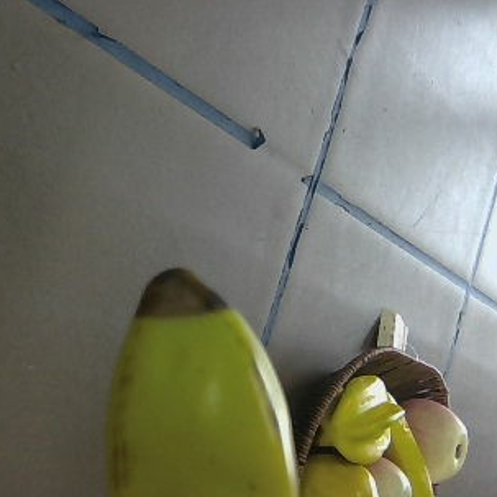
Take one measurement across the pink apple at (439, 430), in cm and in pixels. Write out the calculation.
True span ≈ 7.7 cm
Edges: (426, 399), (457, 473)
Apparent span = sqrt((457 - 426)^2 + (473 - 399)^2) = 80 px
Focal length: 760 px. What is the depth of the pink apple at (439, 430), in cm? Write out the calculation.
Depth = focal length * true span / apparent span = 760 * 7.7 / 80 = 73.2 cm
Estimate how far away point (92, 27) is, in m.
0.445
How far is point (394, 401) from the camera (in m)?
0.715
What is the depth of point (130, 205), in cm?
48.8
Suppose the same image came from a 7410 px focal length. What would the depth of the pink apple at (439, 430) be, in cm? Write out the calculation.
Depth = focal length * true span / apparent span = 7410 * 7.7 / 80 = 713.2 cm
